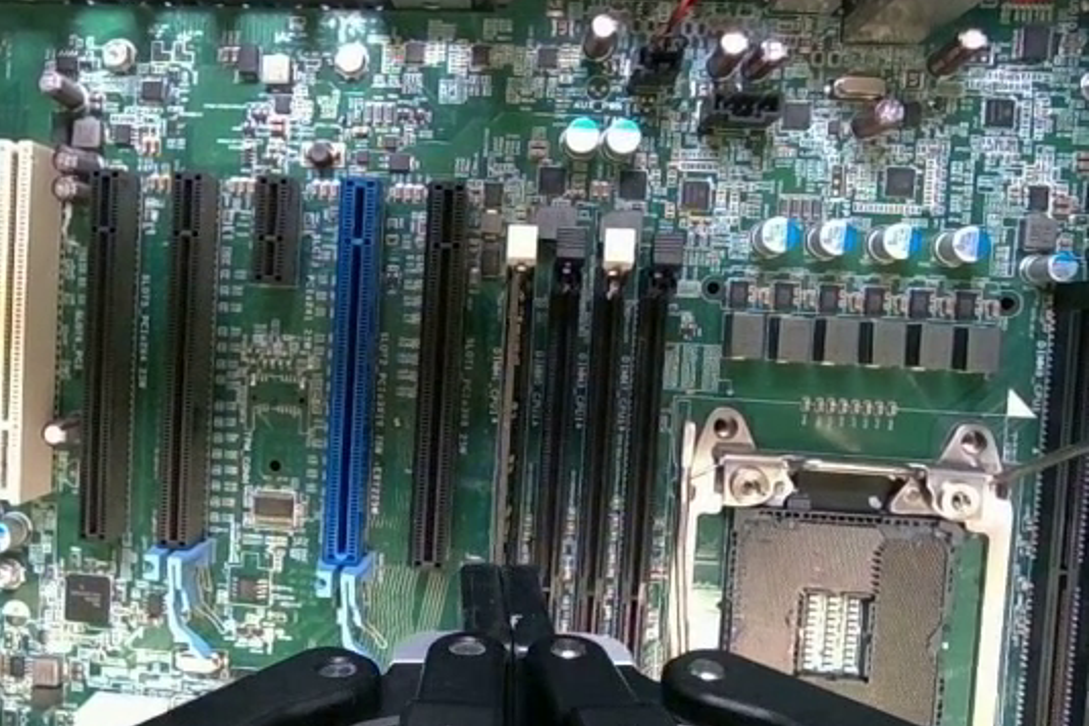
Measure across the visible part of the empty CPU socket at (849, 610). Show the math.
Actual size ≈ 5.0 cm
Opposite edges: (725, 592), (941, 624)
Size in the image = √((941 - 725)² + (624 - 592)²) = 218 px
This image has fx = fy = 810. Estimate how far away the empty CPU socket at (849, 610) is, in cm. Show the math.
Distance = focal length · actual size / size in the image = 810 · 5.0 / 218 = 18.6 cm
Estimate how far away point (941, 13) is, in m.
0.165
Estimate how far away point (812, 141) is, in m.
0.184
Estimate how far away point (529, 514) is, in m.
0.191
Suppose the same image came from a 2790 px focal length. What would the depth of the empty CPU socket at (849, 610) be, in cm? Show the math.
Distance = focal length · actual size / size in the image = 2790 · 5.0 / 218 = 64.0 cm
